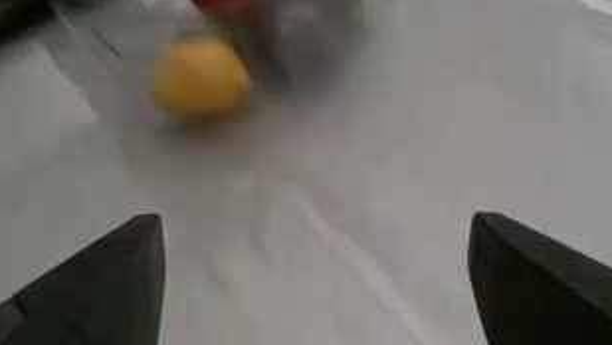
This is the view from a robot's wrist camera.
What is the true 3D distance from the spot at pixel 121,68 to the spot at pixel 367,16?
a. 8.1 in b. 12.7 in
a. 8.1 in
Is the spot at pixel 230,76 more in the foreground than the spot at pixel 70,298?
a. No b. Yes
a. No
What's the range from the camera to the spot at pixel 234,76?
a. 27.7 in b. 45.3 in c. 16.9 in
c. 16.9 in
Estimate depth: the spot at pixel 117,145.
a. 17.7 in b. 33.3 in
a. 17.7 in
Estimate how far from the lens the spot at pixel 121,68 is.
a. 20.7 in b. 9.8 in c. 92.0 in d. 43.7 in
a. 20.7 in
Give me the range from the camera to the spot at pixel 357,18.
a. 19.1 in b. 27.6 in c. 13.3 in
a. 19.1 in
